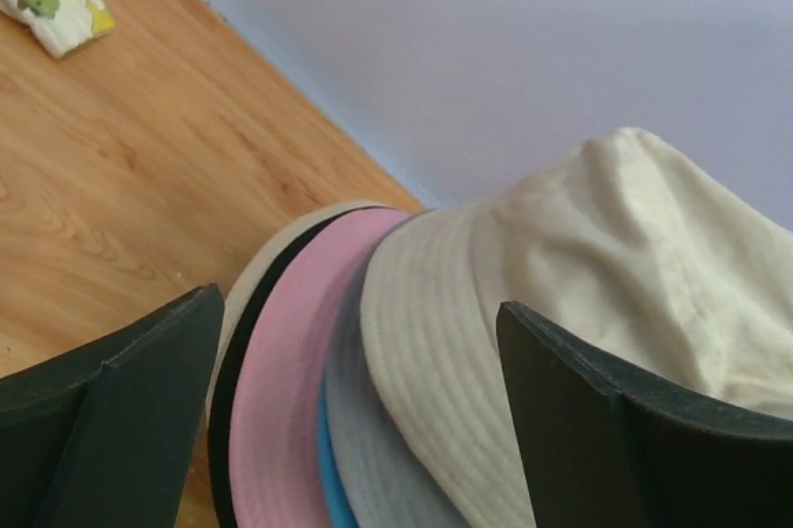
Bucketing x into two bins where bin 0 is the left half, which does the cream hat at (620,242) fall in, column 0 or column 1?
column 1
If I'm facing the camera, should I look to my left or right of the cream hat at (620,242) to find the pink hat at (285,524)?
right
